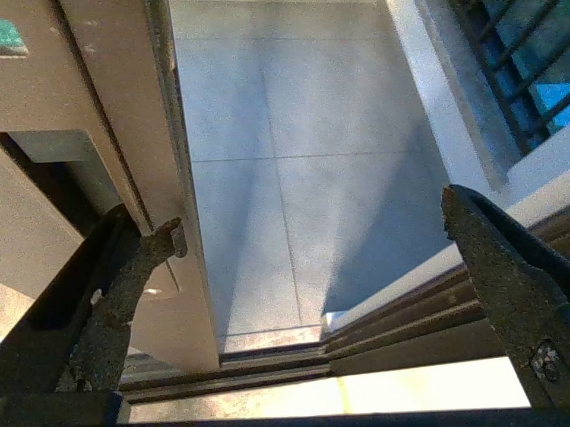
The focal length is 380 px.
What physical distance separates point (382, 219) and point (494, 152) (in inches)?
16.22

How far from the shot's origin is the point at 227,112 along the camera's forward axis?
1.450 m

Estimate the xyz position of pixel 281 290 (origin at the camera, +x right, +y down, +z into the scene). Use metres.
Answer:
(-0.014, 0.250, 1.229)

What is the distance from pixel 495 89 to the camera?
48.77 inches

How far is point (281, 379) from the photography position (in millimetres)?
1098

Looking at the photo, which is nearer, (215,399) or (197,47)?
(215,399)

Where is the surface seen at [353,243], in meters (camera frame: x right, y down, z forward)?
(0.236, 0.104, 1.329)

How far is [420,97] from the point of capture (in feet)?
5.264

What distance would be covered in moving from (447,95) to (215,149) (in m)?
0.851

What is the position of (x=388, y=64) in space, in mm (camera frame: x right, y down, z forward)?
(442, -643, 1652)

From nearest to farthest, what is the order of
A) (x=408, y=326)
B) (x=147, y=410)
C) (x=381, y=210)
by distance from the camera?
(x=408, y=326) < (x=147, y=410) < (x=381, y=210)

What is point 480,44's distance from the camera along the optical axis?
1.284m

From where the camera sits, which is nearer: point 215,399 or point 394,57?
point 215,399

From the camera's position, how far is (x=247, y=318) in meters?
1.181

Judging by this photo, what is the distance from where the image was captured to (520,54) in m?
1.169

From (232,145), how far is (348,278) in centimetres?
63.1

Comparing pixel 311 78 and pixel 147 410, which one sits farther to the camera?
pixel 311 78

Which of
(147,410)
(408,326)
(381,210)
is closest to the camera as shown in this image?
(408,326)

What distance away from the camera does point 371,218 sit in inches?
54.12

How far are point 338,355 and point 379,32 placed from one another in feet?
4.621

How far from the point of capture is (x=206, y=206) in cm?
129.9

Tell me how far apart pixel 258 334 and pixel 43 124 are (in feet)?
3.772

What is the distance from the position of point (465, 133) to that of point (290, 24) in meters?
0.890
